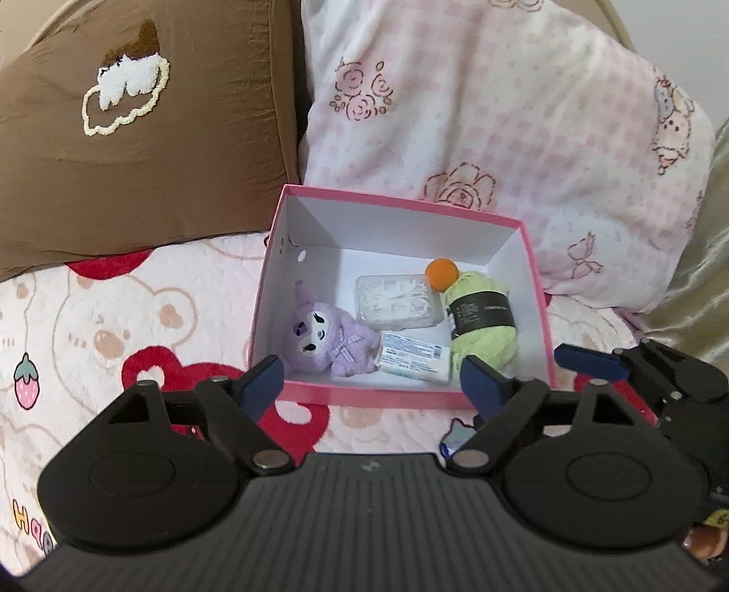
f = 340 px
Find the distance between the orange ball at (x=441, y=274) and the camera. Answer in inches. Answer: about 15.6 inches
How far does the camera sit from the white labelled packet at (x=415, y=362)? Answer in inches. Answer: about 14.1 inches
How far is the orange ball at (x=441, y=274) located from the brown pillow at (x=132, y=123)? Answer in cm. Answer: about 40.2 centimeters
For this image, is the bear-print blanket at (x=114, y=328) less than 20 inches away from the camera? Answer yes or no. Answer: yes
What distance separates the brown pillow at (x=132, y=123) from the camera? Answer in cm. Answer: about 28.0 centimeters
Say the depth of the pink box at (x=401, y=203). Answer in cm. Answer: about 35.7 centimeters
